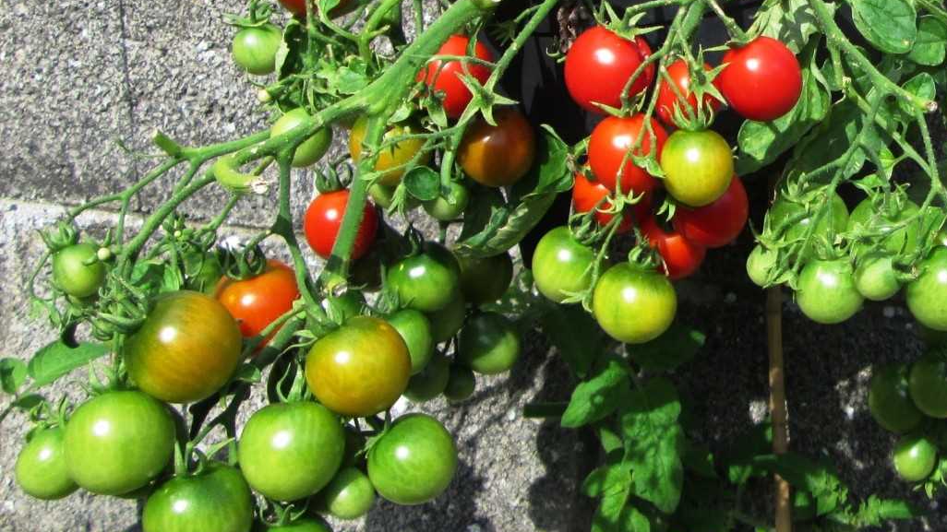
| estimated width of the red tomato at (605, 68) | 1.1 inches |
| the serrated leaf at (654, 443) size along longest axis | 2.0 inches |
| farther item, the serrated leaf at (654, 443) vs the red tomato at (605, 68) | the serrated leaf |
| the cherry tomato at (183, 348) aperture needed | 1.4 inches |
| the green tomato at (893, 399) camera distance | 22.7 inches |
